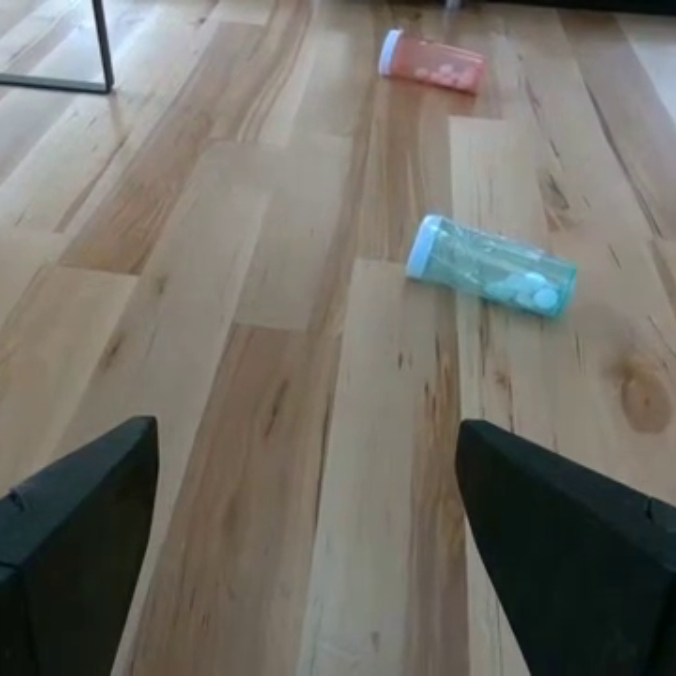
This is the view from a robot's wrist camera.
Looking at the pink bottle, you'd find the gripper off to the left in this shot.
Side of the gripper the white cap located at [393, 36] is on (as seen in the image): right
